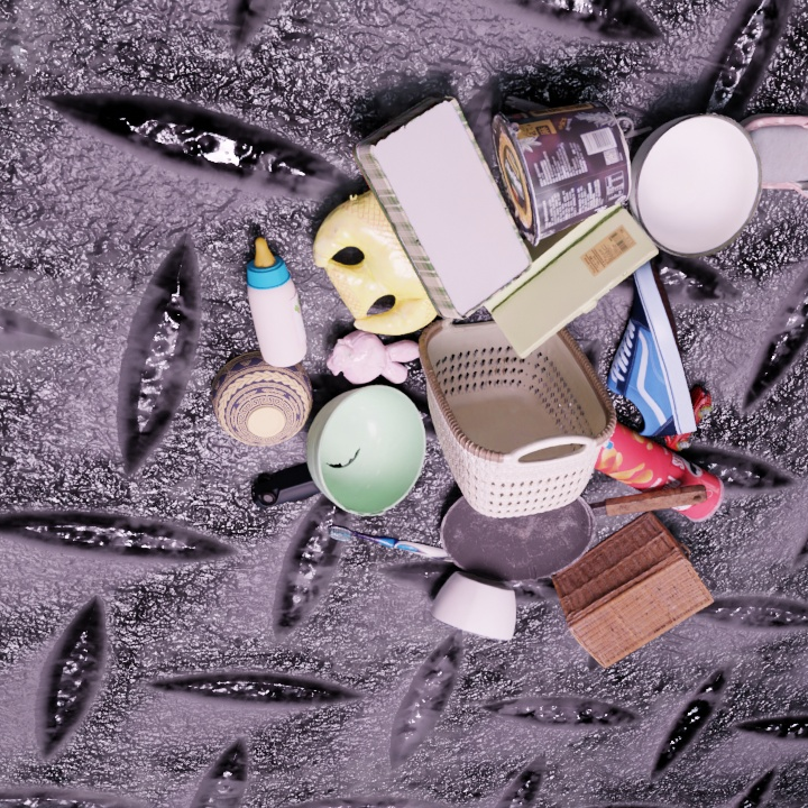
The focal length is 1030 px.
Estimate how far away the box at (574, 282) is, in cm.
111.7
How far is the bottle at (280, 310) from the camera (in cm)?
109.3
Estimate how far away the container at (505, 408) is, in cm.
114.9
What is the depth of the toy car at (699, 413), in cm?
135.0
